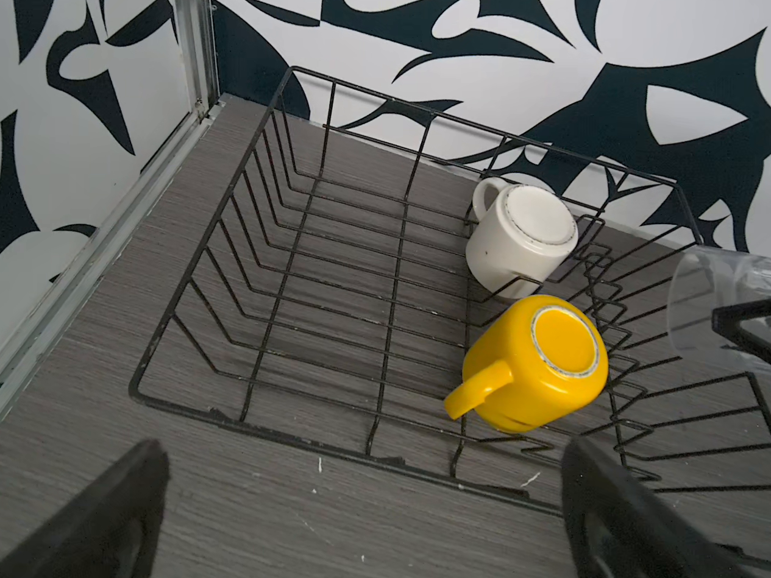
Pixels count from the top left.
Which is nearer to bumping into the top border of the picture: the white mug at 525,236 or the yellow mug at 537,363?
the white mug
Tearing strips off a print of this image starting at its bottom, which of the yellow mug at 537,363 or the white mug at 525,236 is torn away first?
the yellow mug
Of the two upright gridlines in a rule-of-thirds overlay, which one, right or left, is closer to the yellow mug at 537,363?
right
